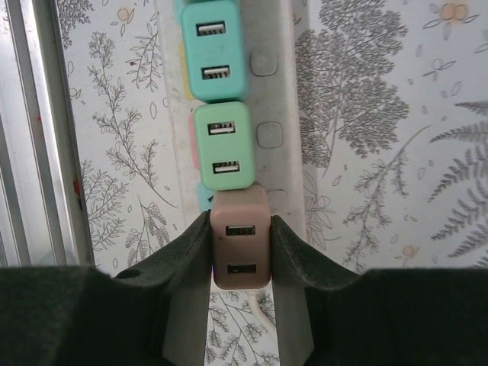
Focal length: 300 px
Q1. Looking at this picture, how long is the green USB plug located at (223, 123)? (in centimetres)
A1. about 3.9 centimetres

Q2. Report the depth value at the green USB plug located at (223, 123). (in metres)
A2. about 0.134 metres

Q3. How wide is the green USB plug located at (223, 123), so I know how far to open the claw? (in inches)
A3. about 1.0 inches

